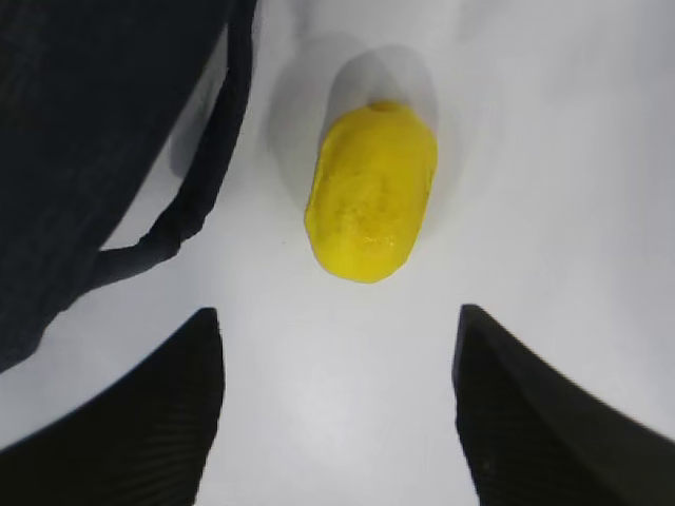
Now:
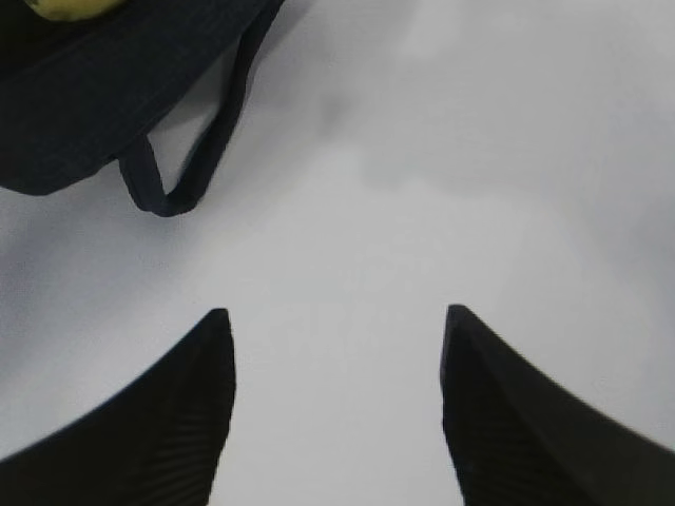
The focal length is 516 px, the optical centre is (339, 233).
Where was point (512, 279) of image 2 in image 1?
[610, 271]
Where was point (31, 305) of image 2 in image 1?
[70, 367]
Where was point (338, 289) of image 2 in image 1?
[404, 307]
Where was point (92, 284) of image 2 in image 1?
[128, 337]
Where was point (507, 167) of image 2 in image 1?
[606, 130]
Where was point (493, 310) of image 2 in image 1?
[587, 307]
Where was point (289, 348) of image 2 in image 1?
[360, 374]
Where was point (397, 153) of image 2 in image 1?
[458, 132]
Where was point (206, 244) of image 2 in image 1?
[242, 277]
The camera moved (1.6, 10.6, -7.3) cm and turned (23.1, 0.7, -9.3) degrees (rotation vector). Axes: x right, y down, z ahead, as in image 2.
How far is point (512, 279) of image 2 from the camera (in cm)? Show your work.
Match in image 1: (610, 271)
Lens distortion: small
Without the rotation = (610, 271) rotated by (-23.1, -0.7, 9.3) degrees = (610, 550)
Disparity in y = 550 − 279 = 271 px
Pixels from centre = 550 − 233 = 317 px
Depth = (focal length × move down − pixels from centre × move ahead) / disparity = (516 × 10.6 − 317 × (-7.3)) / 271 = (5469.6 − (-2314.1)) / 271 = 7783.7 / 271 = 28.7 cm
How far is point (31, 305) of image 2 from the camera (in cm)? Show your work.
Match in image 1: (70, 367)
Lens distortion: small
Without the rotation = (70, 367) rotated by (-23.1, -0.7, 9.3) degrees = (-34, 570)
Disparity in y = 570 − 305 = 265 px
Pixels from centre = 570 − 233 = 337 px
Depth = (focal length × move down − pixels from centre × move ahead) / disparity = (516 × 10.6 − 337 × (-7.3)) / 265 = (5469.6 − (-2460.1)) / 265 = 7929.7 / 265 = 29.9 cm
